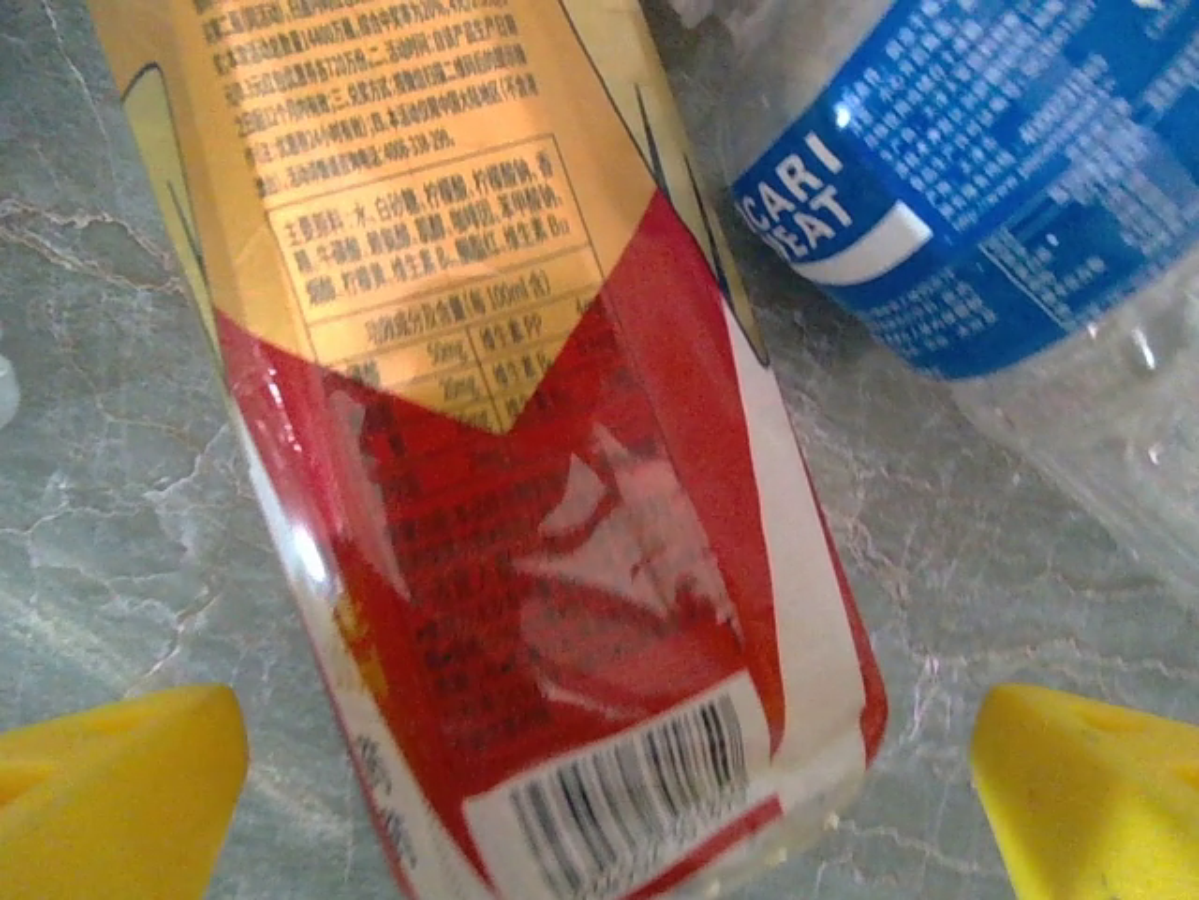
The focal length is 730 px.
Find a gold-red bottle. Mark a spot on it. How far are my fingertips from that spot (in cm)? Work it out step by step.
Where the fingertips would meet: at (610, 719), depth: about 9.3 cm
Gold-red bottle: at (542, 469), depth: about 7.6 cm
Ahead = object depth - fingertip depth = 7.6 - 9.3 = -1.7 cm
Right of the fingertips: about -0.7 cm
Down from the fingertips: about -3.3 cm
Total distance = sqrt(ahead^2 + right^2 + down^2) = sqrt((-1.7)^2 + (-0.7)^2 + (-3.3)^2) = 3.8 cm
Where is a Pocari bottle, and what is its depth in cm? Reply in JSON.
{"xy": [975, 188], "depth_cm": 8.6}
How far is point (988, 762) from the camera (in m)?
0.091
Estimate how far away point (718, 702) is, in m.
0.082
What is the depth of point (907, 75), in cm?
8.2
